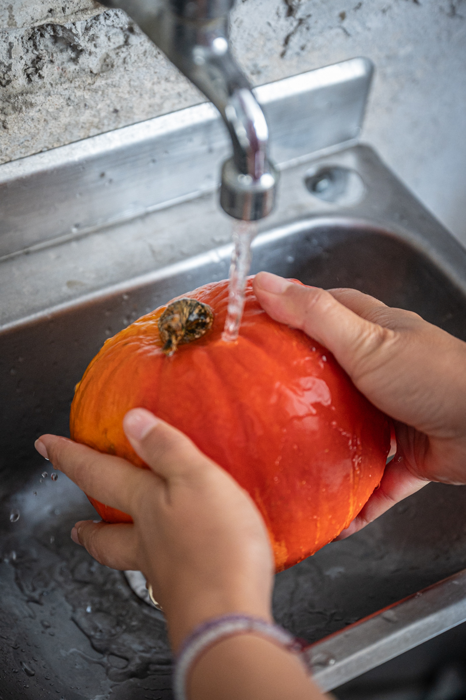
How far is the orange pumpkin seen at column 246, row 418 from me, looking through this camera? 47.9cm
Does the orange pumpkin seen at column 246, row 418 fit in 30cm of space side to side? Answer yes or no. yes
